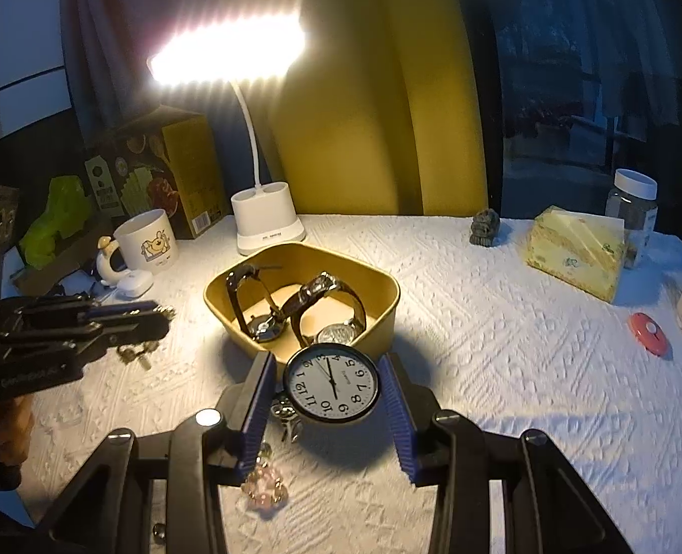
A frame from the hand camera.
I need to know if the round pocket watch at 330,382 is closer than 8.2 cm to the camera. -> Nope
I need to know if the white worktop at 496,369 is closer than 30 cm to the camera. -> Yep
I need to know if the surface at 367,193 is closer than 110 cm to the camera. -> Yep
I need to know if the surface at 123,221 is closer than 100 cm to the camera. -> Yep
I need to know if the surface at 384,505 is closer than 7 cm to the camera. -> Nope
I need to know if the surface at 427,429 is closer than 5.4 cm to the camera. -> Nope
